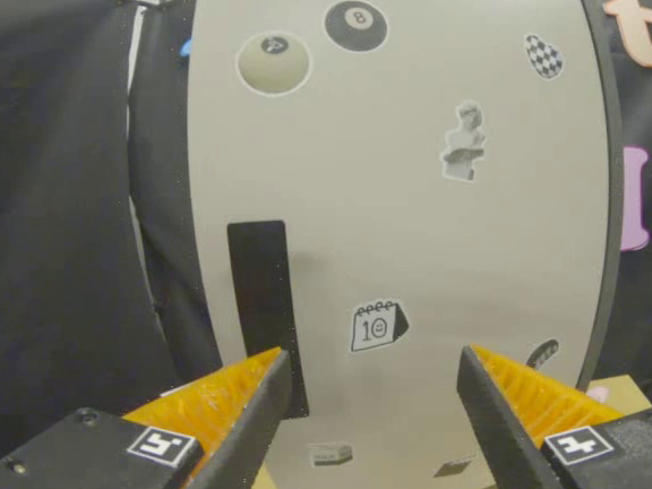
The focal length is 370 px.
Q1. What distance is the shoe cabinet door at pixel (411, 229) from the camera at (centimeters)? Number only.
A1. 22.7

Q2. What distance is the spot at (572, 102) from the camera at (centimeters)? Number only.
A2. 23.3

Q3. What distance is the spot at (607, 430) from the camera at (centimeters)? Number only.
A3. 6.6

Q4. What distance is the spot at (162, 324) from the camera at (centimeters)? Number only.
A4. 109.3

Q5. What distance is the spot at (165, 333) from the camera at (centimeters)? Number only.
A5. 109.6

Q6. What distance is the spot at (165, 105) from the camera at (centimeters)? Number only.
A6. 97.7

